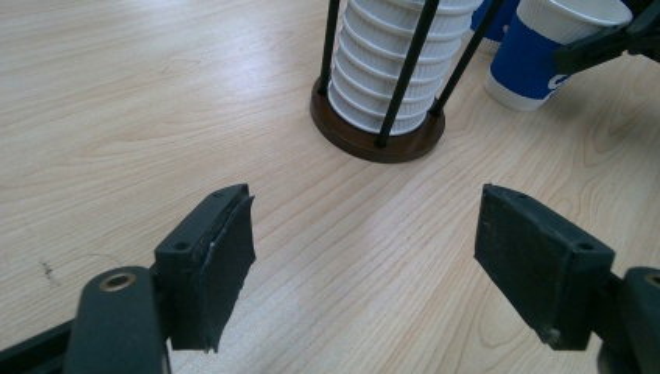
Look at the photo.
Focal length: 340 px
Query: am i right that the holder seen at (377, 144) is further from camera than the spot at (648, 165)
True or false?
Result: false
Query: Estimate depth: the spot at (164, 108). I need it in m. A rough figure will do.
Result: 0.24 meters
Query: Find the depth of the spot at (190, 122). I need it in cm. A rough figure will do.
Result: 23 centimeters
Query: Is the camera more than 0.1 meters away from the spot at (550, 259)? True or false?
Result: false
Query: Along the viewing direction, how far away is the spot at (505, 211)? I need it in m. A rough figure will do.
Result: 0.09 meters
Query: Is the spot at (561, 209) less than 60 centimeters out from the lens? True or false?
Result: true
